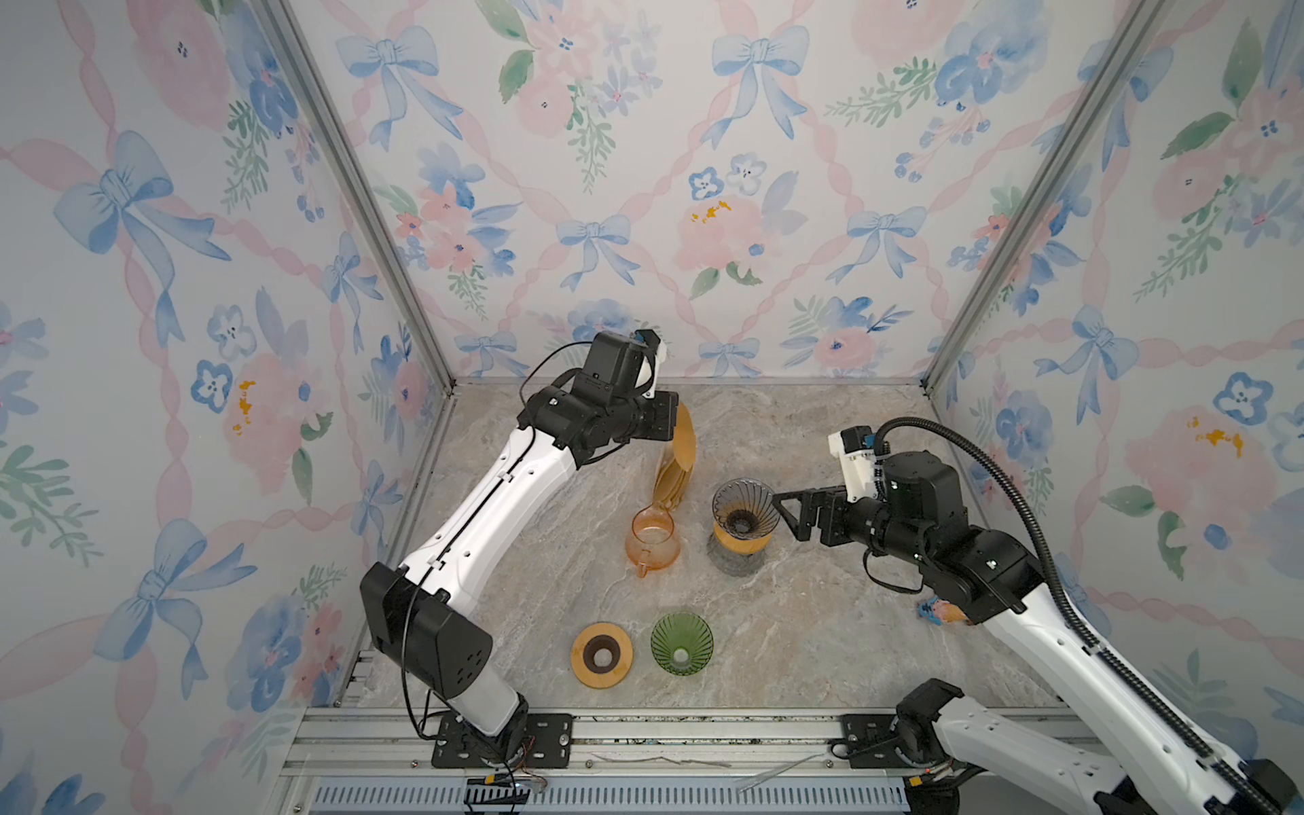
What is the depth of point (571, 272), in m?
1.06
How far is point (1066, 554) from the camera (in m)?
0.86
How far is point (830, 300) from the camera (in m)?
1.12
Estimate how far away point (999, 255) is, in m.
1.00
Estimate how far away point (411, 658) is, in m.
0.46
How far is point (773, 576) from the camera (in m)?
0.93
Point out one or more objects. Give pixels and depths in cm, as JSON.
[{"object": "wooden ring dripper holder", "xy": [756, 544], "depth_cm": 85.7}, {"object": "grey glass carafe", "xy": [733, 564], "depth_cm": 89.9}, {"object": "orange glass carafe", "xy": [653, 540], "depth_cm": 97.8}, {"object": "green glass dripper", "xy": [682, 644], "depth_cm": 85.7}, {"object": "aluminium base rail", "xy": [737, 763], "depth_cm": 74.5}]
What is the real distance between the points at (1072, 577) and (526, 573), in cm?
93.8
